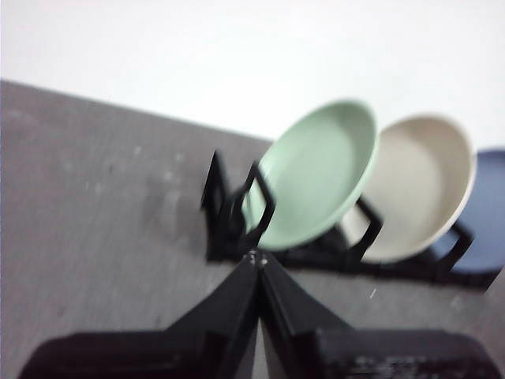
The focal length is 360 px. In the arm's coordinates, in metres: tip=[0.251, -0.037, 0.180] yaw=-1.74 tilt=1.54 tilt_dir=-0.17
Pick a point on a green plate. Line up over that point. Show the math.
Green plate: at (319, 174)
Where the gripper would land: below the image
Offset right in the image ≈ 0.090 m
Offset up in the image ≈ 0.290 m
Image right, in the arm's axes = (cos(yaw), sin(yaw)) = (cos(-1.74), sin(-1.74)) = (-0.168, -0.986)
Image up, in the arm's axes = (-sin(yaw), cos(yaw)) = (0.986, -0.168)
Move = offset right · image right + offset up · image up = 0.090 · (-0.168, -0.986) + 0.290 · (0.986, -0.168) = (0.271, -0.137) m
Target = tip + move = (0.251, -0.037) + (0.271, -0.137) = (0.522, -0.174) m
Distance to move = √(0.271² + (-0.137)²) = 0.304 m
Lined up before moving (within 0.02 m)? 0.304 ≥ 0.02, so no
